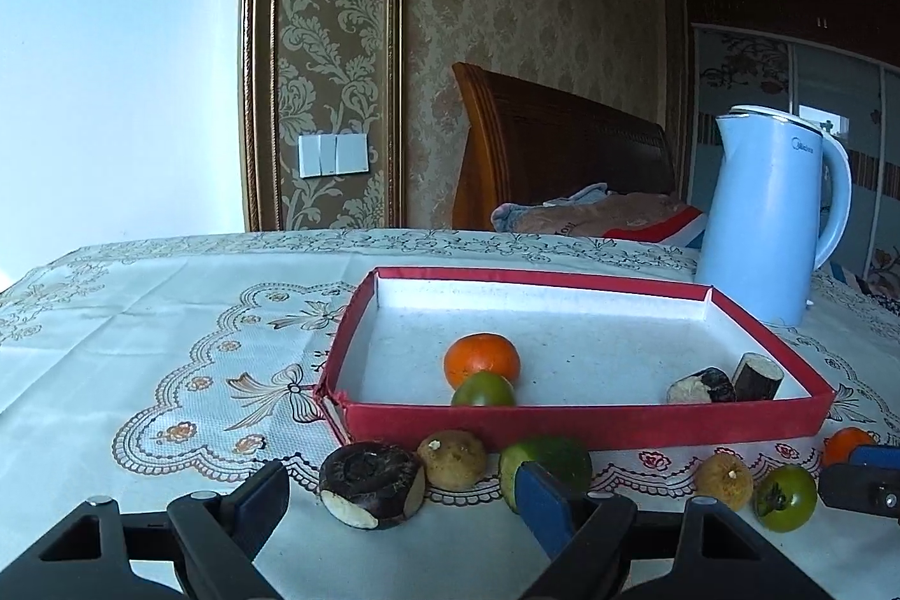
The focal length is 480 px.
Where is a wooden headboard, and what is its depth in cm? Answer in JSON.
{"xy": [554, 142], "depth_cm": 142.7}
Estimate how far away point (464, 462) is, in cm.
20.3
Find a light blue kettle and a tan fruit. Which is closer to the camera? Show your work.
Light blue kettle: at (771, 212), depth: about 37.6 cm
Tan fruit: at (452, 458), depth: about 20.3 cm
Compare the depths: 20.3 < 37.6
Closer to the camera: tan fruit
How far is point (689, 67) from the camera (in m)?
2.468
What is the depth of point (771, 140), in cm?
34.8
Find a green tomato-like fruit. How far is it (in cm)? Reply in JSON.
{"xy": [787, 497], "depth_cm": 15.9}
